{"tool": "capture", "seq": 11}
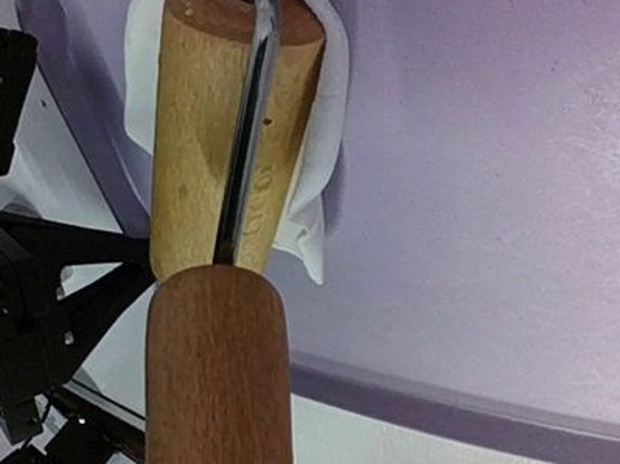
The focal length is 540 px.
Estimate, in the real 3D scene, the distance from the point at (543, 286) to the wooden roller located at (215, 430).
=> 98 millimetres
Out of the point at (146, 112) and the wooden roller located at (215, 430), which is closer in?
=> The wooden roller located at (215, 430)
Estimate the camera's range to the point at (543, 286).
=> 136 millimetres
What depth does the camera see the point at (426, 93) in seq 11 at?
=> 115 millimetres
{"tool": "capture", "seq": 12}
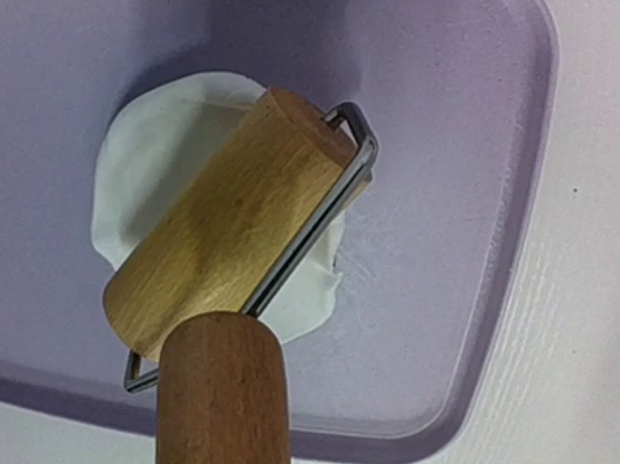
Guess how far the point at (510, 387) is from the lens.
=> 238 millimetres
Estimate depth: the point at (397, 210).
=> 204 millimetres
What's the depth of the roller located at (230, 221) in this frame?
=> 141 millimetres
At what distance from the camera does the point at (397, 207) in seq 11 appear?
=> 141 millimetres
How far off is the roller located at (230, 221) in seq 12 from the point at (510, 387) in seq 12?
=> 171 millimetres
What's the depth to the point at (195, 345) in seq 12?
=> 100 millimetres
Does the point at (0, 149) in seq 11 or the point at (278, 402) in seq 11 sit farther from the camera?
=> The point at (0, 149) in seq 11
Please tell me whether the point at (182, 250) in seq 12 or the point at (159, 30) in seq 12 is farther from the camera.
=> The point at (159, 30) in seq 12
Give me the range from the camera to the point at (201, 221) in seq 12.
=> 144 millimetres
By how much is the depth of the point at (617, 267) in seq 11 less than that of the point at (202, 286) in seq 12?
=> 25 millimetres
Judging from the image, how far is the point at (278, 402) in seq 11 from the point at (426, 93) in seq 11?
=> 72 millimetres
